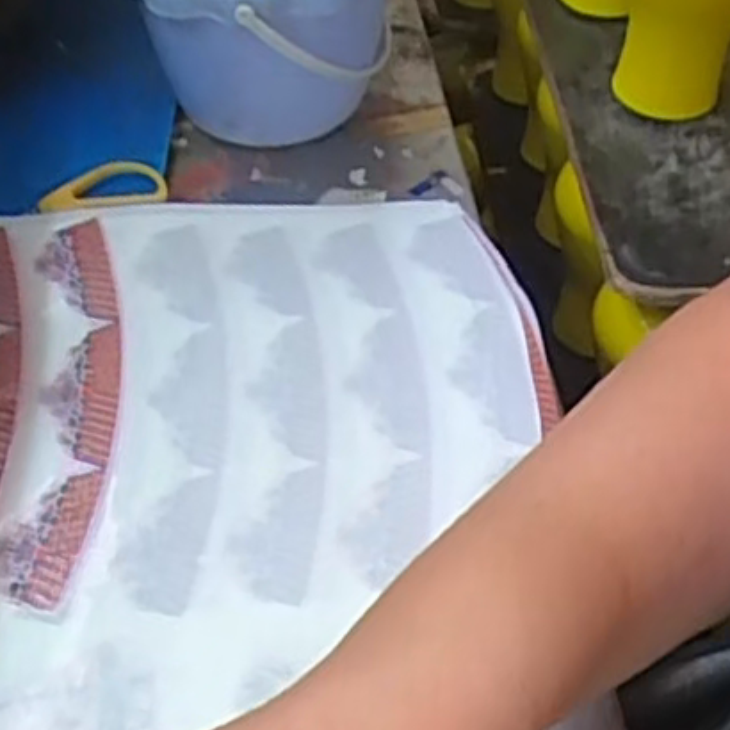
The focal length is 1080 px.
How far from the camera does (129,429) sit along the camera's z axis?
459 millimetres

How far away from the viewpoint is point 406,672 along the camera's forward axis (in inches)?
8.97

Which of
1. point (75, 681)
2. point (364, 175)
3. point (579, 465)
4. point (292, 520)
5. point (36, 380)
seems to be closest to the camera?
point (579, 465)

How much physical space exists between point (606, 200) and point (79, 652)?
1.397 feet

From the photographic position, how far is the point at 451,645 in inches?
9.23

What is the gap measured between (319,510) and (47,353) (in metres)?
0.152

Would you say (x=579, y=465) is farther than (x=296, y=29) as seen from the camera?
No

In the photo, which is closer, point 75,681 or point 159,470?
point 75,681

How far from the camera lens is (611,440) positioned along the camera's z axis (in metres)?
0.309

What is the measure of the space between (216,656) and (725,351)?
202mm

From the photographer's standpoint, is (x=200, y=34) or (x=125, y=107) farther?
(x=125, y=107)

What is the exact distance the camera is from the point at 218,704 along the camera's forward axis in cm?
37.7

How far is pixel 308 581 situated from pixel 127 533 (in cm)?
7.6

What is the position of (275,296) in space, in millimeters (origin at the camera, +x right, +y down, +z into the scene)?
(-42, -32, 505)

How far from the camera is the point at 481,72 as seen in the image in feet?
3.963

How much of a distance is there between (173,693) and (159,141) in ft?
1.055

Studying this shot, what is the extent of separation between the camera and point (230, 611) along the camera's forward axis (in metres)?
0.398

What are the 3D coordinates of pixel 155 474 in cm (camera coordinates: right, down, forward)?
(-8.6, 4.5, 44.2)

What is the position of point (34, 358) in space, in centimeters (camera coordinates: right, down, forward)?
(-15.0, -0.3, 48.6)

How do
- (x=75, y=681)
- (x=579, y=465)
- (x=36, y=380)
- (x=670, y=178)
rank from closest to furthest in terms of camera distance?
1. (x=579, y=465)
2. (x=75, y=681)
3. (x=36, y=380)
4. (x=670, y=178)

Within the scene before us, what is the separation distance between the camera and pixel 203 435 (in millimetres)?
455

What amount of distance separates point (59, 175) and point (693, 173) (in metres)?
0.388

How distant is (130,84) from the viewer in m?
0.608
